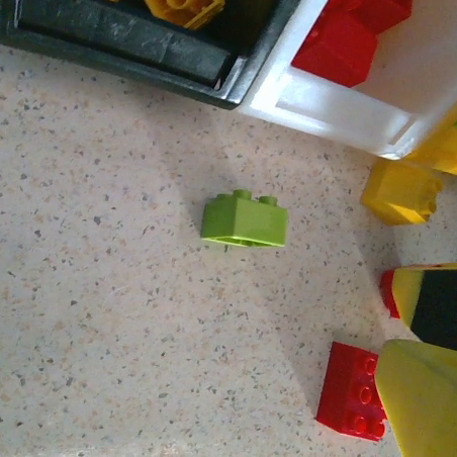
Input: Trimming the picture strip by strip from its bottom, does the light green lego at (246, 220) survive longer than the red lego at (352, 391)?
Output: yes
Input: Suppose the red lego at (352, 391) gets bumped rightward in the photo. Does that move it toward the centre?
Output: no
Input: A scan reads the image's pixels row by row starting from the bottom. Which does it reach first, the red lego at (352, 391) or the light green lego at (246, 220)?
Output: the red lego
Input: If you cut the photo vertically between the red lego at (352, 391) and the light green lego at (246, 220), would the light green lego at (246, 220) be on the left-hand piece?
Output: yes
